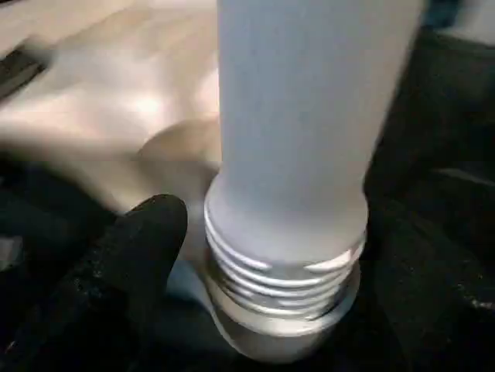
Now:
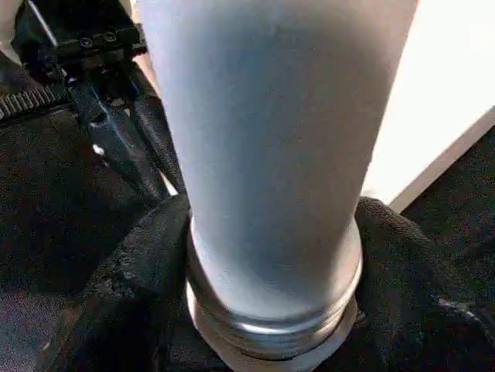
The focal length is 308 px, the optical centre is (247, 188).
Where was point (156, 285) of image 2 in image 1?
on the gripper
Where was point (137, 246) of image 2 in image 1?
on the gripper
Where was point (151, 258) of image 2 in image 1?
on the gripper
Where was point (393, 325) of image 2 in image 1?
on the gripper
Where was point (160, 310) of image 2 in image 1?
on the gripper
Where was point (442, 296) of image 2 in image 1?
on the gripper
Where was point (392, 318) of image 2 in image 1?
on the gripper
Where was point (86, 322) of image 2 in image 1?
on the gripper
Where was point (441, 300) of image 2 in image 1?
on the gripper
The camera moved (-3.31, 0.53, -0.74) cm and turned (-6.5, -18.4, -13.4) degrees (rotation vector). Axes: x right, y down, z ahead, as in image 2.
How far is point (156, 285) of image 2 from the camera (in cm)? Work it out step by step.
Match in image 1: it moves with the camera, so can't triangulate
Depth by eye ≈ 6.9 cm
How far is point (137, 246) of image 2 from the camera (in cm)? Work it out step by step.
Match in image 1: it moves with the camera, so can't triangulate
Depth by eye ≈ 7.4 cm
